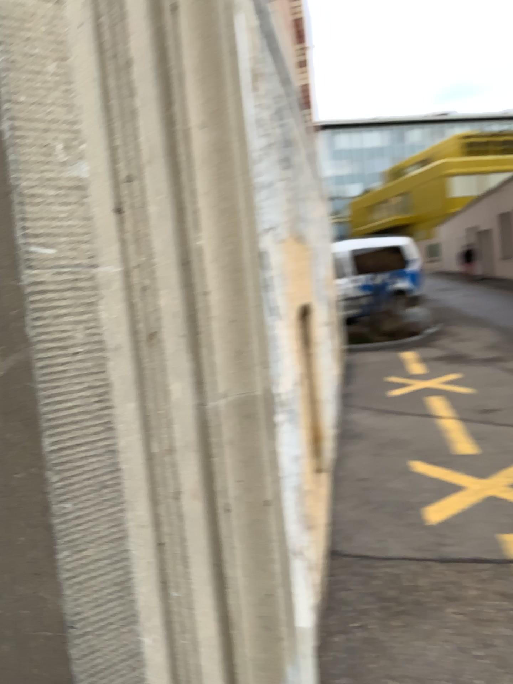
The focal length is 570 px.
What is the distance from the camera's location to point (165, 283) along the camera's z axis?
45cm

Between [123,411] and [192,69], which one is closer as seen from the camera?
[123,411]

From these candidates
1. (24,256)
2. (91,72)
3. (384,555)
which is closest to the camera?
(24,256)

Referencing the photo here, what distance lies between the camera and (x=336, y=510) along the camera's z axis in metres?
3.29

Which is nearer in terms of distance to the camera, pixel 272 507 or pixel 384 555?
pixel 272 507

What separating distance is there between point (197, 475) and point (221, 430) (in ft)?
0.17

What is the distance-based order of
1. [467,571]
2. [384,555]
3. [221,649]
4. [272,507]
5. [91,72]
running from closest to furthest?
1. [91,72]
2. [221,649]
3. [272,507]
4. [467,571]
5. [384,555]

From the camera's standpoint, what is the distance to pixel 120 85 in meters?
0.42

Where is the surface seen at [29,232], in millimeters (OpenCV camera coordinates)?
(-136, -61, 345)

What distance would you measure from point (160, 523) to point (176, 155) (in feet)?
0.97

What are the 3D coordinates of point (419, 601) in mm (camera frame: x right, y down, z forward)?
(684, 1112, 2389)

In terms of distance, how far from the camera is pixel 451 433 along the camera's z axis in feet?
14.9

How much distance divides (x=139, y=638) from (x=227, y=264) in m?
0.31

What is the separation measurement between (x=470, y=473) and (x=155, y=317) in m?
3.69

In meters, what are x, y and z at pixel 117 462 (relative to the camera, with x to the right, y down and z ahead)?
(-0.09, 0.08, 0.38)

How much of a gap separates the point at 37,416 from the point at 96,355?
53 millimetres

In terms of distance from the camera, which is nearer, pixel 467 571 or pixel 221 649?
pixel 221 649

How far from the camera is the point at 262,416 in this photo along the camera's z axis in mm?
535

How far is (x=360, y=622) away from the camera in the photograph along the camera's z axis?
7.44 ft

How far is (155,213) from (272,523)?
31cm

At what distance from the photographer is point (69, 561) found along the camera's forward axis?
1.18 feet

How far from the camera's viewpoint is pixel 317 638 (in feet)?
7.09

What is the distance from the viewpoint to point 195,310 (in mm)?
497
